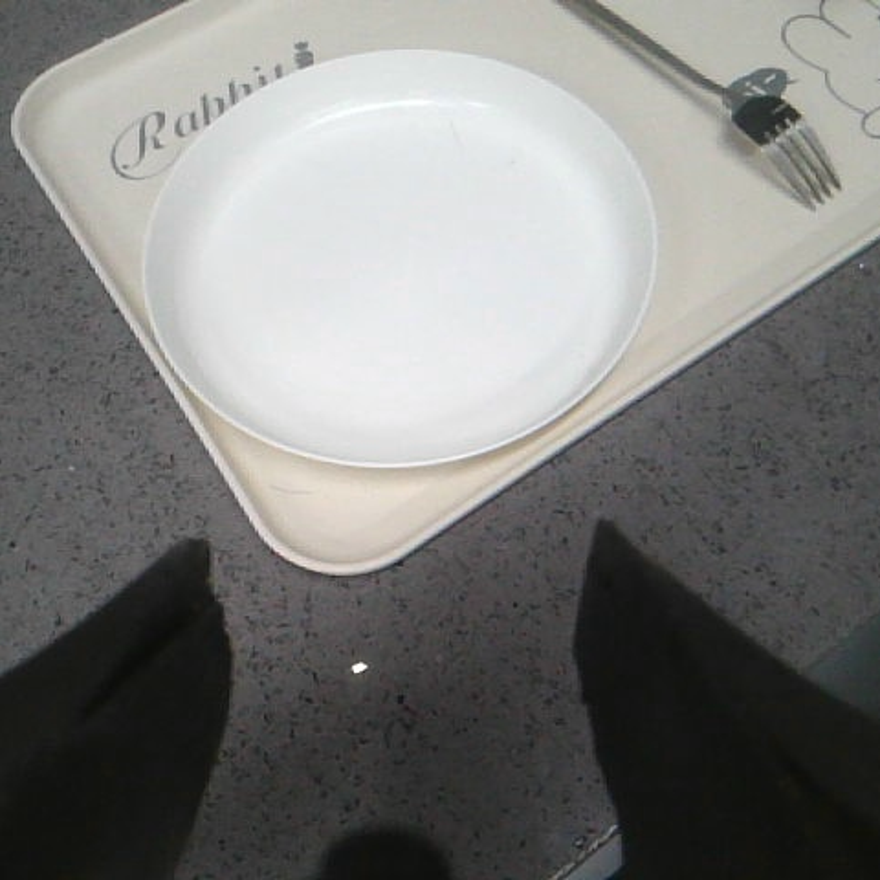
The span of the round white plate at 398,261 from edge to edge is 180 mm.
